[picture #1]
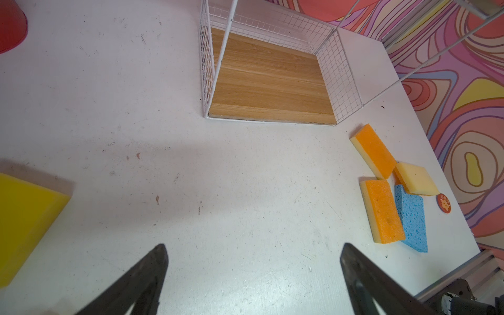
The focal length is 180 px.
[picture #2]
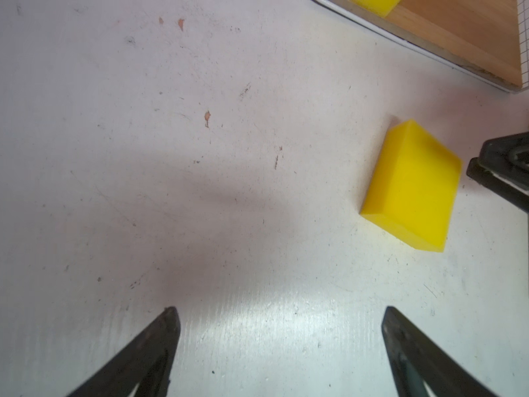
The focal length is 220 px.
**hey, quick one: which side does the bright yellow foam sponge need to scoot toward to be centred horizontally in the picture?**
left

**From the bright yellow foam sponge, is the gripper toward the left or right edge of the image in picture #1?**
left

